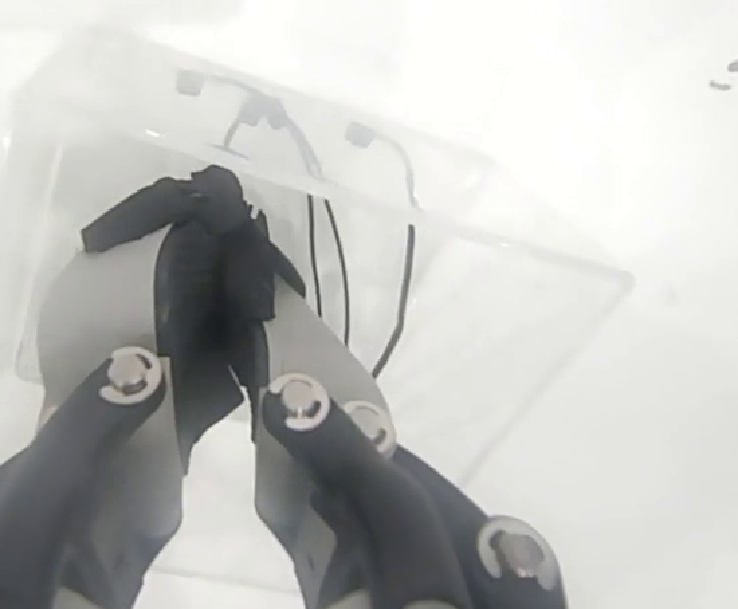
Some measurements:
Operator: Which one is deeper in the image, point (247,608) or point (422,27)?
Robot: Point (247,608).
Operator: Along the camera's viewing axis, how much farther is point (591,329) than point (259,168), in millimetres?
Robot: 50 millimeters.
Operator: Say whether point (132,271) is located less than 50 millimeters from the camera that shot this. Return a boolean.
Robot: False
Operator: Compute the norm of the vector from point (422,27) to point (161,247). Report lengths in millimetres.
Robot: 64 millimeters.
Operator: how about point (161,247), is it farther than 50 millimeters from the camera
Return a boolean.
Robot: True
